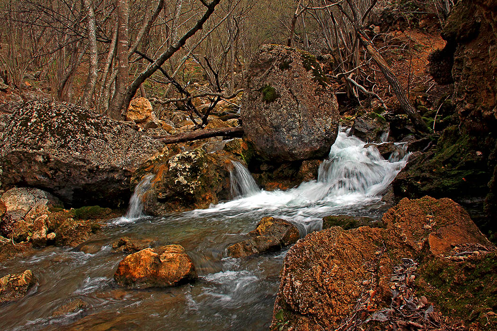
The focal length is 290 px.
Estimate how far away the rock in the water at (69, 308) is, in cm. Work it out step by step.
Opposite edges: (52, 315), (85, 302)
Actual span ~ 34.2 cm
Span in pixels = sqrt((85 - 52)**2 + (315 - 302)**2) = 35 px
Depth = focal length * actual span / span in pixels = 290 * 34.2 / 35 = 283.4 cm
